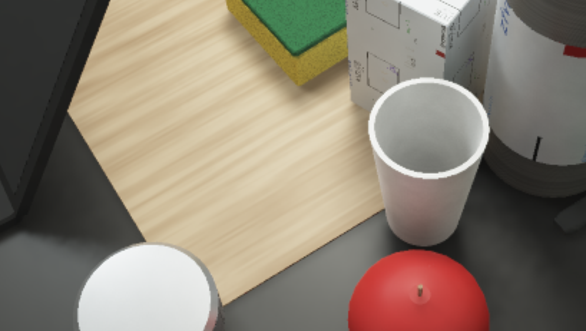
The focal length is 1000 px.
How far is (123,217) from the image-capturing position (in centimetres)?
64.9

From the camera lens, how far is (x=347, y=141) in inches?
26.11

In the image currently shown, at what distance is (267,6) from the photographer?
2.216 feet

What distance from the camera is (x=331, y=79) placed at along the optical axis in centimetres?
69.0
